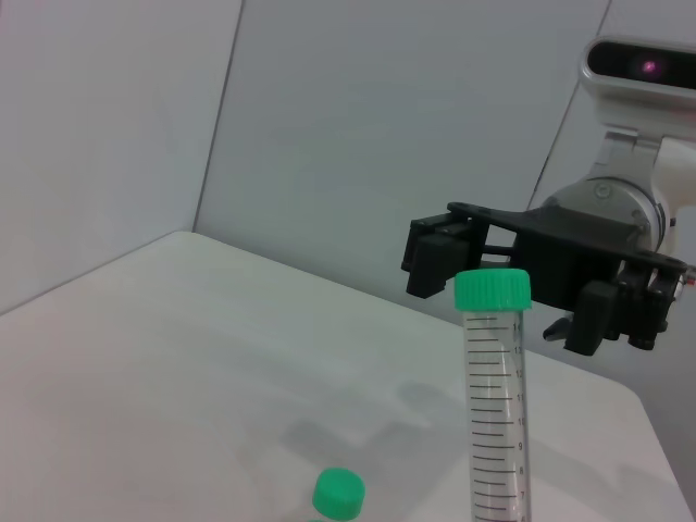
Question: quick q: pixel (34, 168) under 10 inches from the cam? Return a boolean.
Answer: false

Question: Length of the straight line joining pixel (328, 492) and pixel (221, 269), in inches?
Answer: 19.8

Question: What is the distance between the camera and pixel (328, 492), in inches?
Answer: 10.4

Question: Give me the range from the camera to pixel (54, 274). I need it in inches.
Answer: 23.0

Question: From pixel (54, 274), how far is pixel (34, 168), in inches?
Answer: 4.4

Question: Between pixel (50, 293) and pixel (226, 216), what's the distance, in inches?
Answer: 11.4

